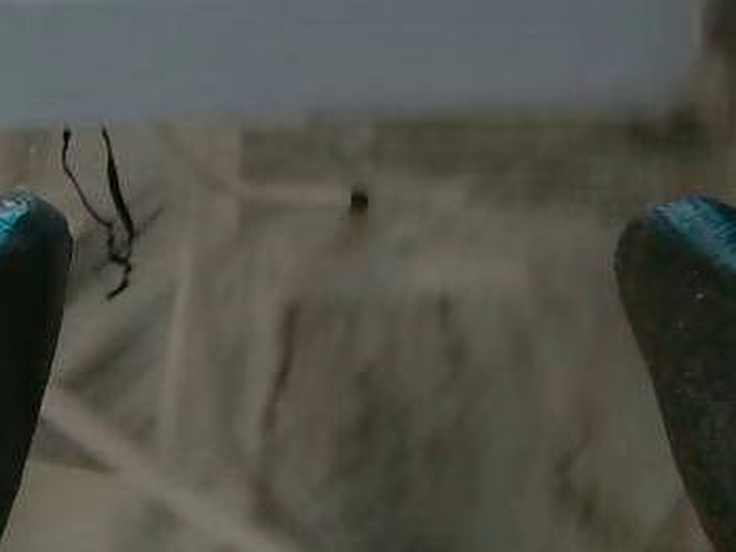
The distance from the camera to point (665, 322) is 9.5 centimeters.
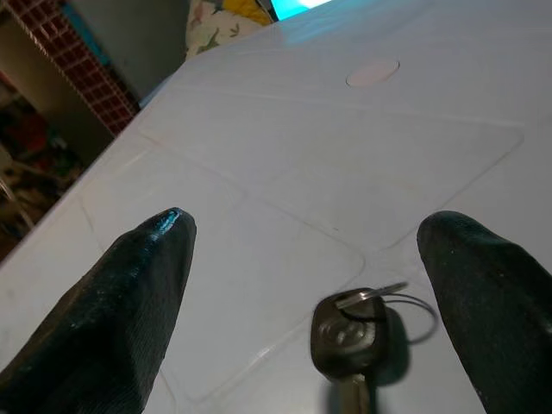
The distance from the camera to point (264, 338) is 16.3 centimeters.
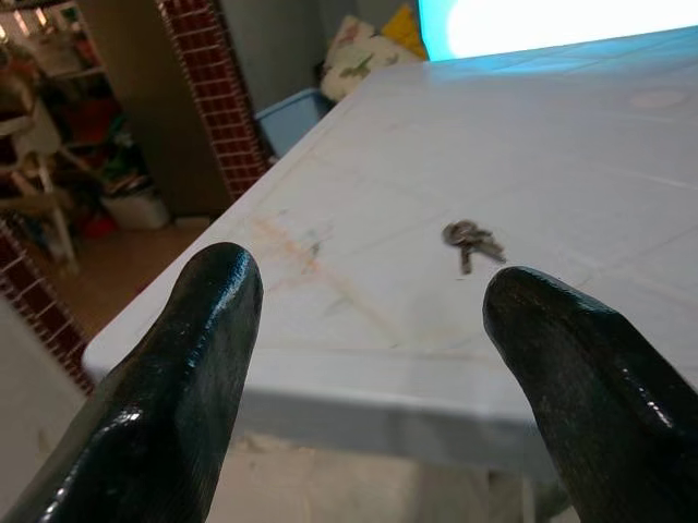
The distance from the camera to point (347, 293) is 27.7 centimeters.
